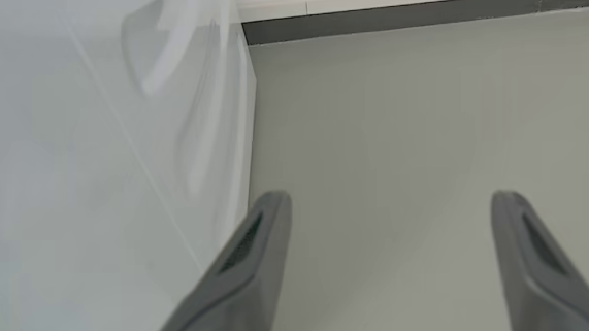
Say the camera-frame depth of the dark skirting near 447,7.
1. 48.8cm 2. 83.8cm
2. 83.8cm

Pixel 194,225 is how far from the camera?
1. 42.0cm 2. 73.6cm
1. 42.0cm

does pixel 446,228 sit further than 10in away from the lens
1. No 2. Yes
2. Yes

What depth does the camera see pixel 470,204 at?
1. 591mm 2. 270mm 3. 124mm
1. 591mm

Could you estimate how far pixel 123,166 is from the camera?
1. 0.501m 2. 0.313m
2. 0.313m

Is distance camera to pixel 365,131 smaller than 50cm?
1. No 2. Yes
1. No

